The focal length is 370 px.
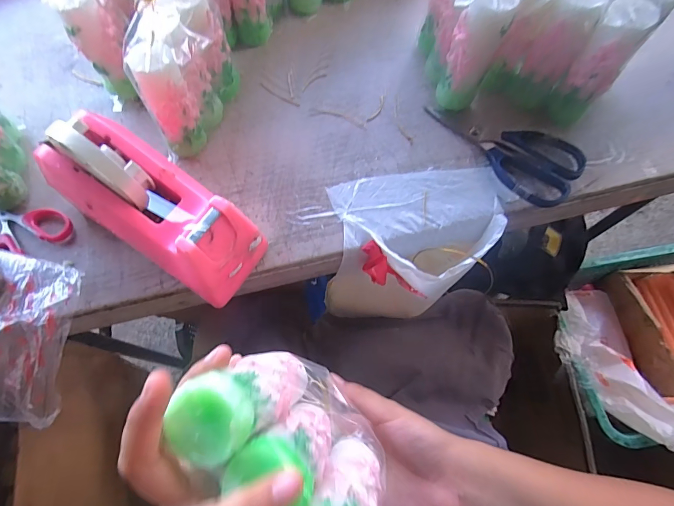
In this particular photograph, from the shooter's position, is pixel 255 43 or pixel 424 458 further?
pixel 255 43

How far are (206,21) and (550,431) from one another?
985 mm

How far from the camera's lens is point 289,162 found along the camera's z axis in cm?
38.6

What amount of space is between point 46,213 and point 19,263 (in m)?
0.060

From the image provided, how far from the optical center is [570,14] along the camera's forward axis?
0.342 meters

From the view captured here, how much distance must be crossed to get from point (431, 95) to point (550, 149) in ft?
0.446

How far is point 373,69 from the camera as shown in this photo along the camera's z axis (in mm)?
442

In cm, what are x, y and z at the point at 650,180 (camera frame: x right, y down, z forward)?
(31.3, -7.3, 40.2)

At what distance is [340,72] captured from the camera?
43.8 cm

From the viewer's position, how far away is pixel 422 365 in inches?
18.92

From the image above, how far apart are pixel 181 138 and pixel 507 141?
331 millimetres

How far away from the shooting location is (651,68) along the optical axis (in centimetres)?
45.6

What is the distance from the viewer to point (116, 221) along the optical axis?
0.288m

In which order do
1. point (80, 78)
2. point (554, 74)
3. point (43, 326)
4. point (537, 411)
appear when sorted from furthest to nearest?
point (537, 411)
point (80, 78)
point (554, 74)
point (43, 326)

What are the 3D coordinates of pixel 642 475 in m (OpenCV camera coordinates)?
(0.623, 0.457, 0.804)

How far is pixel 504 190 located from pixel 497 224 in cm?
4.1

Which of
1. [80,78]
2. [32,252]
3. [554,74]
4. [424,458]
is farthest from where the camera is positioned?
[80,78]

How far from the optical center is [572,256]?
2.495 ft

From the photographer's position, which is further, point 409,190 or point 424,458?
point 409,190

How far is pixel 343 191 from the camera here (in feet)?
1.247

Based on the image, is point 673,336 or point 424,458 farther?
point 673,336

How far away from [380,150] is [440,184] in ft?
0.237

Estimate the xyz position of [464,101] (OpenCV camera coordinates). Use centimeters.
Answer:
(13.3, -16.0, 41.0)
